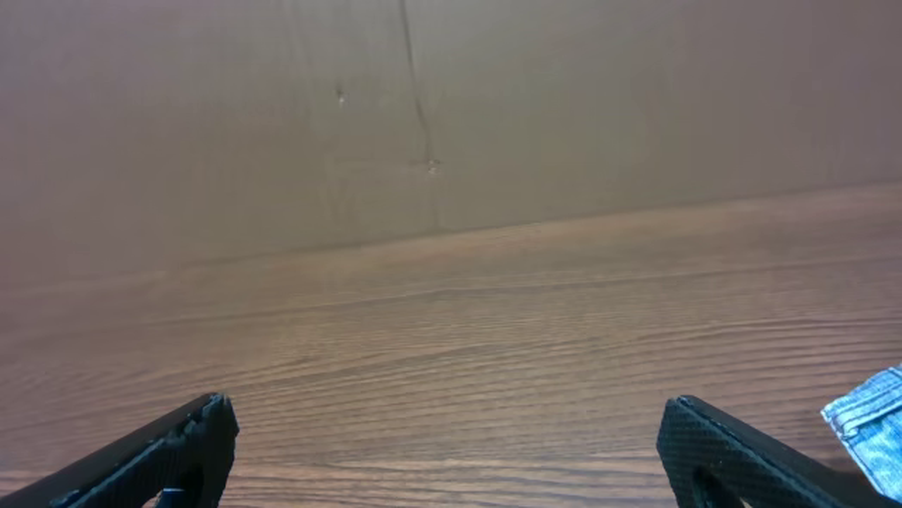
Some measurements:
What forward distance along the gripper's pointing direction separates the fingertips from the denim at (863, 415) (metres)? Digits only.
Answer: 0.090
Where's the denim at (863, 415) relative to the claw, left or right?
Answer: right
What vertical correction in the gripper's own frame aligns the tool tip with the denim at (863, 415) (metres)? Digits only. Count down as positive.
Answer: 0.085
